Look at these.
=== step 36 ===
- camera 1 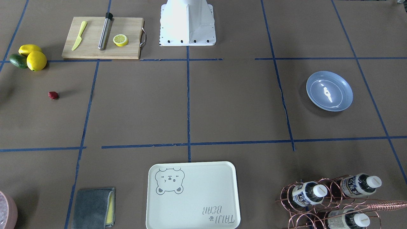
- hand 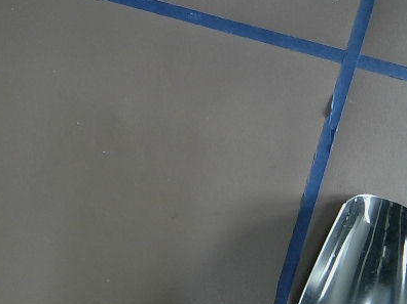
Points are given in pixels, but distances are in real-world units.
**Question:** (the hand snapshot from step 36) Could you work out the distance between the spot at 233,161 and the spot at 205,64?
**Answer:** About 3.0 inches

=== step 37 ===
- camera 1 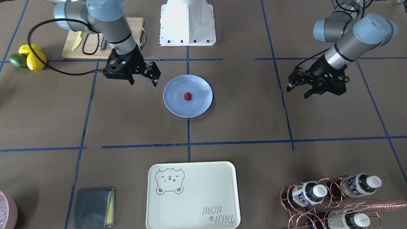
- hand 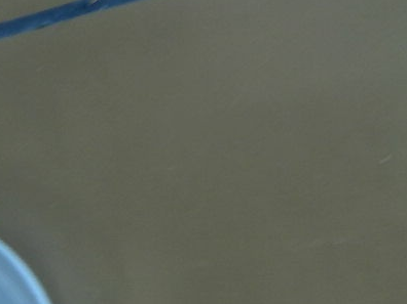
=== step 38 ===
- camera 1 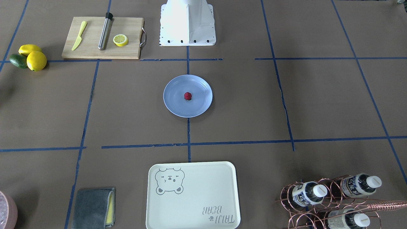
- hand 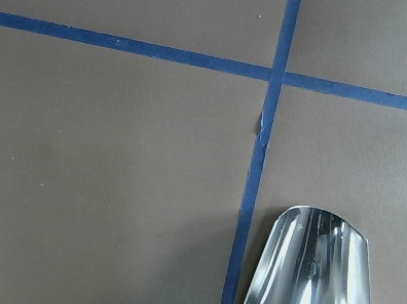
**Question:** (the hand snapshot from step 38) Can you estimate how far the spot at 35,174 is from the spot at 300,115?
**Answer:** About 8.1 inches

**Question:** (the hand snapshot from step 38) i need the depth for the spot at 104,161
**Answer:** About 14.1 inches

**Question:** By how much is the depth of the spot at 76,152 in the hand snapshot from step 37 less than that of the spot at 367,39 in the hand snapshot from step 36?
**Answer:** 2.9 inches

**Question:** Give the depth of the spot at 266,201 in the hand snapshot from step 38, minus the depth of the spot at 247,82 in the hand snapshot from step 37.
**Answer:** 4.0 inches

